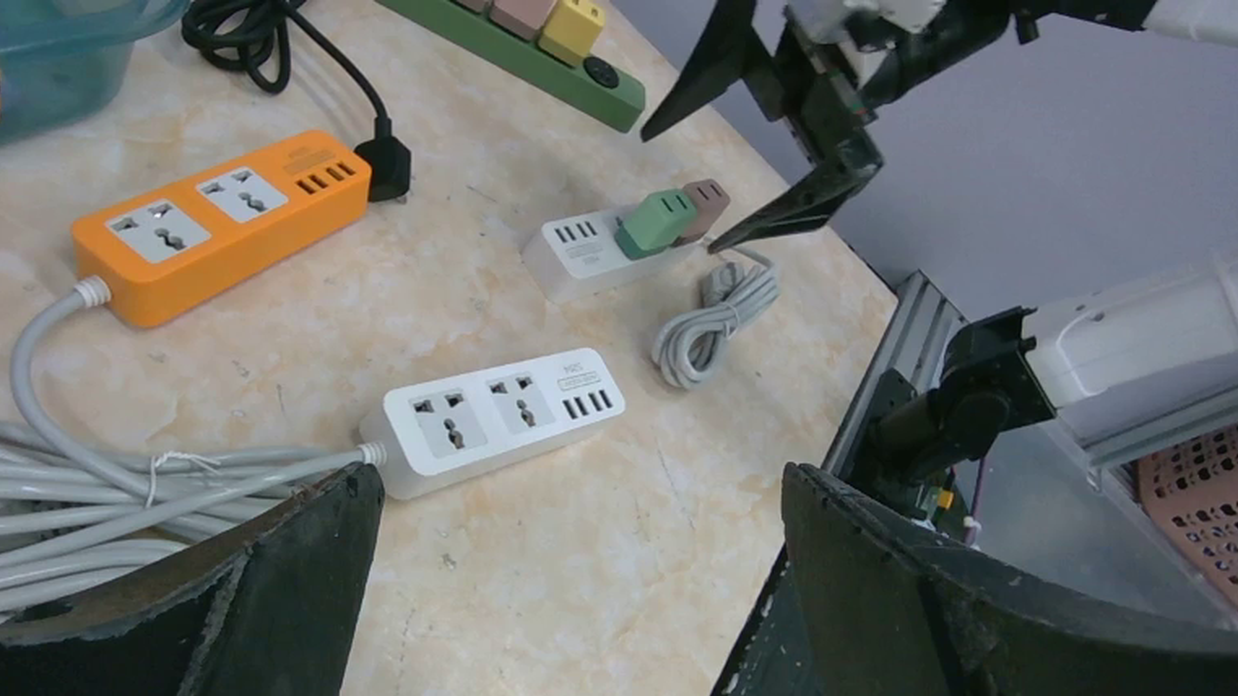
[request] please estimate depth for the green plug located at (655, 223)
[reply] 49.0 centimetres
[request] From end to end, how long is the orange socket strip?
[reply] 15.2 centimetres
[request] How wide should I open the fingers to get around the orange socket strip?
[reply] 5.7 centimetres
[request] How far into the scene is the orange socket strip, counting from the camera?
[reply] 33.8 centimetres
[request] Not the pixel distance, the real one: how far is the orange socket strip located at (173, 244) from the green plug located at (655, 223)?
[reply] 29.7 centimetres
